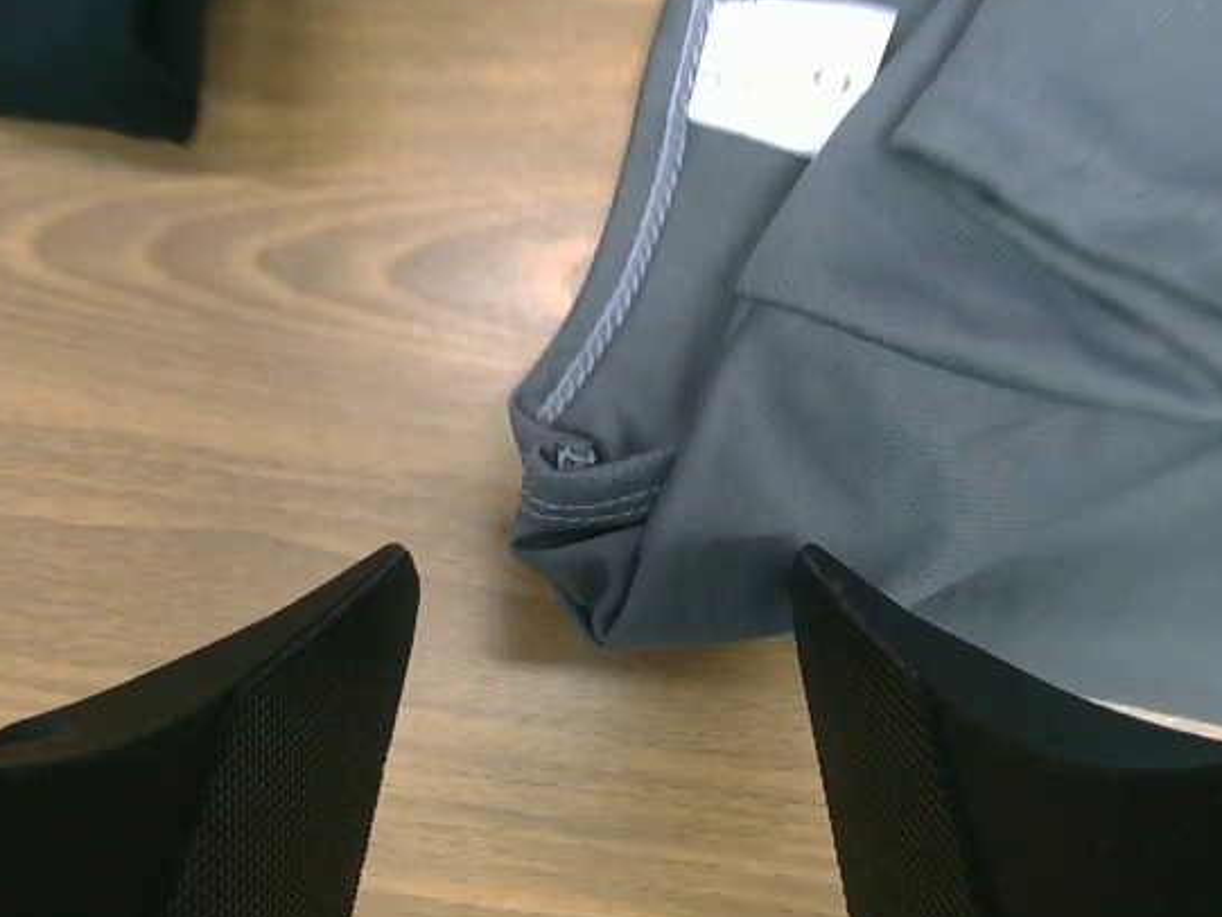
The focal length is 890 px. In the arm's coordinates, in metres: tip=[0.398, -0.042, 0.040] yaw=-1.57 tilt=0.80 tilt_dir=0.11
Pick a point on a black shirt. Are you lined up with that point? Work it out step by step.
Black shirt: at (44, 14)
Spot straight below the gripper: (614, 543)
Offset right in the image ≈ -0.075 m
Offset up in the image ≈ 0.083 m
Image right, in the arm's axes = (cos(yaw), sin(yaw)) = (cos(-1.57), sin(-1.57)) = (0.001, -1.000)
Image up, in the arm's axes = (-sin(yaw), cos(yaw)) = (1.000, 0.001)
Move = offset right × image right + offset up × image up = -0.075 × (0.001, -1.000) + 0.083 × (1.000, 0.001) = (0.083, 0.075) m
Target = tip + move = (0.398, -0.042) + (0.083, 0.075) = (0.481, 0.033) m
Distance to move = √(0.083² + 0.075²) = 0.112 m
Lined up (within 0.02 m)? 0.112 ≥ 0.02, so no
